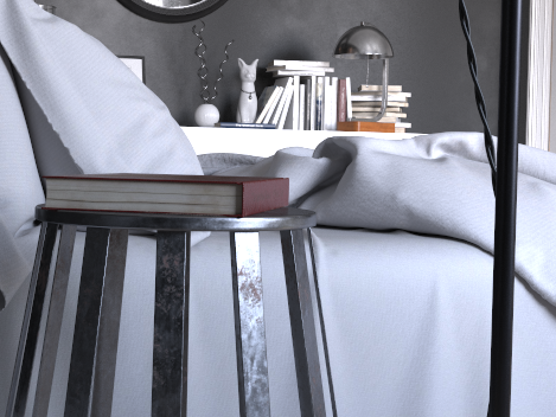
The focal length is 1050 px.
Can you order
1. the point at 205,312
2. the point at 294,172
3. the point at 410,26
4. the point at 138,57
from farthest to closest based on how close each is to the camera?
1. the point at 410,26
2. the point at 138,57
3. the point at 294,172
4. the point at 205,312

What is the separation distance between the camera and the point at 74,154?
6.66 ft

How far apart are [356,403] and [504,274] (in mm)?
1456

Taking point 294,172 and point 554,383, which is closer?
point 554,383

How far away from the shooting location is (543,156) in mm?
2532

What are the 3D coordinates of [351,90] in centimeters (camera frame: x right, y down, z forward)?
(43, -69, 624)

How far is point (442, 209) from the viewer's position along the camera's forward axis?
2249 millimetres

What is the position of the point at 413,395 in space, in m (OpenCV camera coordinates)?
(0.26, 0.37, 2.13)

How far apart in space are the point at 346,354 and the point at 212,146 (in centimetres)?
329

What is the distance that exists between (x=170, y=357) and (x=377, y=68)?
5134mm

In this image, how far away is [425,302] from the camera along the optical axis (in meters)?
2.13

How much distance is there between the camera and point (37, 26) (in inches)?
79.2

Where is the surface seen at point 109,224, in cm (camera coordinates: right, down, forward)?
(-21, 2, 132)

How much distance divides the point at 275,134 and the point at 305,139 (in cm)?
16

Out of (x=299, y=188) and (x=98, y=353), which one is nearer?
(x=98, y=353)

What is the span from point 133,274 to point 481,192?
2.65ft

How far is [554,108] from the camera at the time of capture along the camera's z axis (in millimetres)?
6657

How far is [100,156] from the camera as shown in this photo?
2.05 m

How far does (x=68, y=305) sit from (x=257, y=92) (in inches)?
167

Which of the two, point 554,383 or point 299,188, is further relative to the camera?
point 299,188

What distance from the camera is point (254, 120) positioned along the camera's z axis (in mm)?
5701

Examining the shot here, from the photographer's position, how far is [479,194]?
2.30 meters

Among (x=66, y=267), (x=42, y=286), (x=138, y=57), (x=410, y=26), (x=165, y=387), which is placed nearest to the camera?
(x=165, y=387)
